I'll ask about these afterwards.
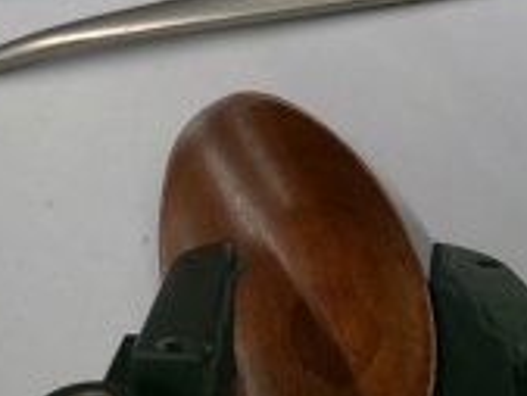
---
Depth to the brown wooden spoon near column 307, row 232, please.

92 mm

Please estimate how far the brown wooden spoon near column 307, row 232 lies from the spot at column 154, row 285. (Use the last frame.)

41 mm

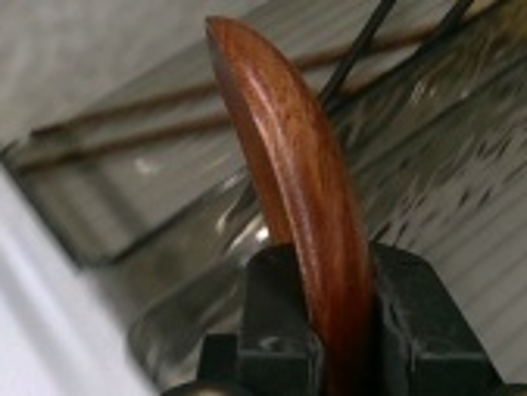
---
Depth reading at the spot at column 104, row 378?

255 mm

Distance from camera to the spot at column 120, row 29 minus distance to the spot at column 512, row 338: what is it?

93 mm

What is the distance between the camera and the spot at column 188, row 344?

198 mm

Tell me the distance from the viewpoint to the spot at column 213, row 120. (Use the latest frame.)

327 mm

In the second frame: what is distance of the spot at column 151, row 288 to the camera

204 mm

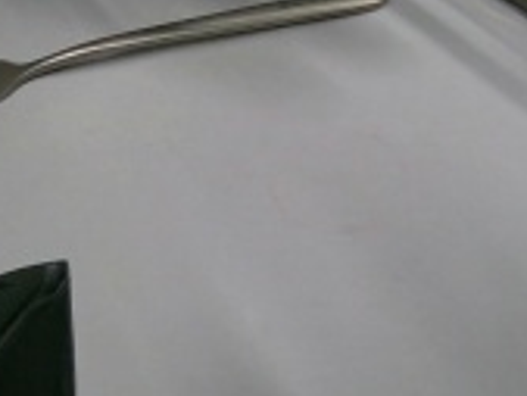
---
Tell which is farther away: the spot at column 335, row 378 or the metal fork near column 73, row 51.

the metal fork near column 73, row 51

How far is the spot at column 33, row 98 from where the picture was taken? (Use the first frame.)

147 mm

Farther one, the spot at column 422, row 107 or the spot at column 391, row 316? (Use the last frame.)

the spot at column 422, row 107

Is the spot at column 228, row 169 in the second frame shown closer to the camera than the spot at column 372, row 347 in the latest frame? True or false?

false

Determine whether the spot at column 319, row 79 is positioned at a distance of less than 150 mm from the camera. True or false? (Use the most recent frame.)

false

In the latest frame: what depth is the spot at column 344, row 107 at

216 mm

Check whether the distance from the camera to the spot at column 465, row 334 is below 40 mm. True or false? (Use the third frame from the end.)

false

